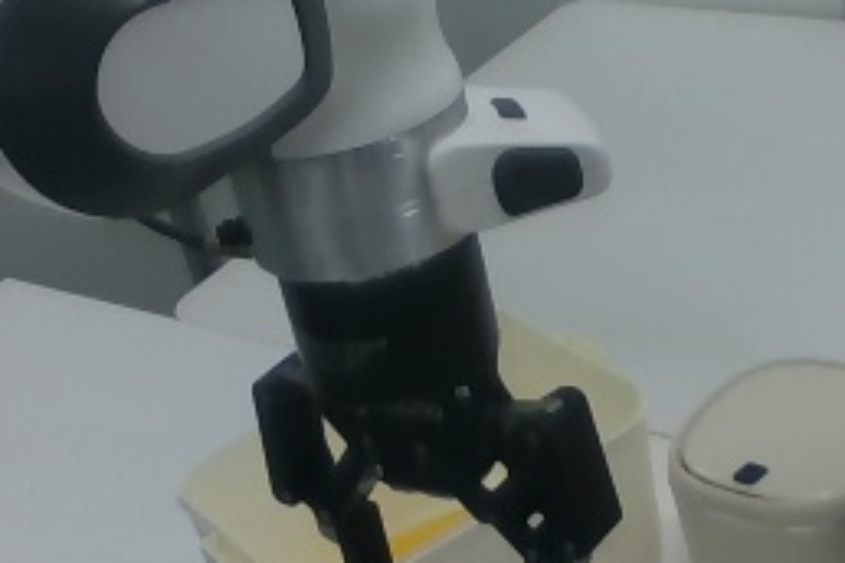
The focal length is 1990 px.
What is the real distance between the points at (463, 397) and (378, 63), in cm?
13.4
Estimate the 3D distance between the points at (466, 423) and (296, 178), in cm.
11.9
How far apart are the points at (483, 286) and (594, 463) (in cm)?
7.7
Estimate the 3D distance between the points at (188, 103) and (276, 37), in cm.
3.6
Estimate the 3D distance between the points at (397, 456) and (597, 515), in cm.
8.1
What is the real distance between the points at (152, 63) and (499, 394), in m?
0.207
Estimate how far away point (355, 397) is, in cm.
71.3
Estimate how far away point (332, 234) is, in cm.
67.2
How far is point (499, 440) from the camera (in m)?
0.729
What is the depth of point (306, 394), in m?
0.778
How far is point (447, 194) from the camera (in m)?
0.676
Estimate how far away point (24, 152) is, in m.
0.585
